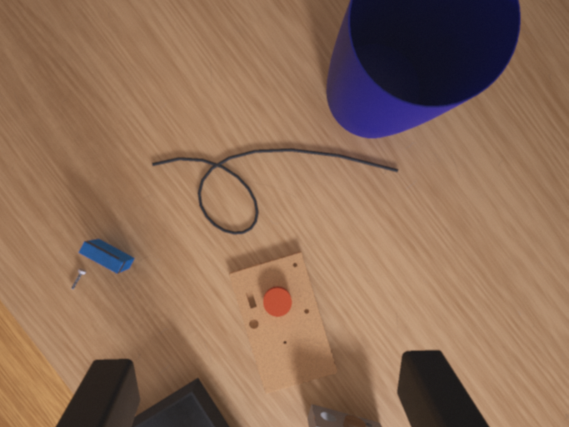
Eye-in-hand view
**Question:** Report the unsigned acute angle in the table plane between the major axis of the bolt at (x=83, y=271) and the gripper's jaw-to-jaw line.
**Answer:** around 59°

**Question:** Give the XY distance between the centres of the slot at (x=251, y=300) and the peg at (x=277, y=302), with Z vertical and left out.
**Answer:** around 33 millimetres

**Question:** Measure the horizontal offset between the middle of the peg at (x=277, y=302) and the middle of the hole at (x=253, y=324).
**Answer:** around 42 millimetres

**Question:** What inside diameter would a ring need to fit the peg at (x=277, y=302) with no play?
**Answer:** around 36 millimetres

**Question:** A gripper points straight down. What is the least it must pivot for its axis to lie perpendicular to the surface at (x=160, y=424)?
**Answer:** around 0°

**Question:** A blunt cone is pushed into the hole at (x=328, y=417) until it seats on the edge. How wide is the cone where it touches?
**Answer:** around 19 millimetres

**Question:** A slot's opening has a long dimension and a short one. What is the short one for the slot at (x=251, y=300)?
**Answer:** around 8 millimetres

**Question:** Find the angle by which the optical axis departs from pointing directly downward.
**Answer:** around 2°

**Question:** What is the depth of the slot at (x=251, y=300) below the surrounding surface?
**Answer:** around 6 millimetres

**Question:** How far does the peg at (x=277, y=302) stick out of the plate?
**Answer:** around 12 millimetres

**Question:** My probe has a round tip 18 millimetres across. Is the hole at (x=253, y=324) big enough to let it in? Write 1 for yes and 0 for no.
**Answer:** 0

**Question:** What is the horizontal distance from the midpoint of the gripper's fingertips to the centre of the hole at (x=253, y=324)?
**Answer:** around 97 millimetres

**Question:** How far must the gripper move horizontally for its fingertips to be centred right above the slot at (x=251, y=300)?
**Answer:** around 68 millimetres

